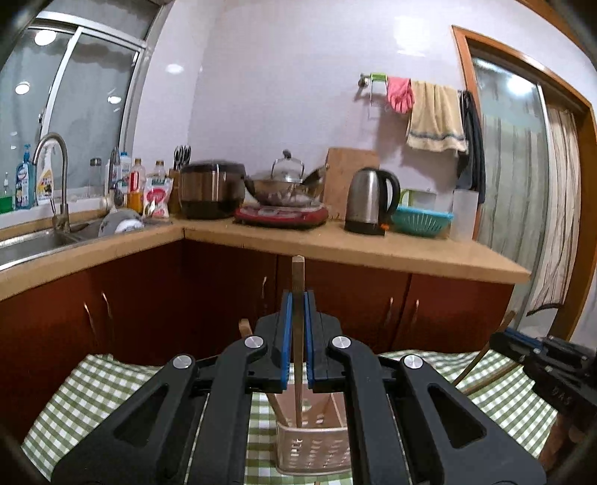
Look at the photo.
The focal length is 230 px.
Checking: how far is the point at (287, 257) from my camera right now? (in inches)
The camera is 24.9 inches from the point at (287, 257).
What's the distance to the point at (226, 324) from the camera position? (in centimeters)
75.4 centimeters from the camera.
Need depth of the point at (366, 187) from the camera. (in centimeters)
Looks like 73.6 centimeters.
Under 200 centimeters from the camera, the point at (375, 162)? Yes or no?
Yes.
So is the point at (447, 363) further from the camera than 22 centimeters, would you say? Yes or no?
Yes.
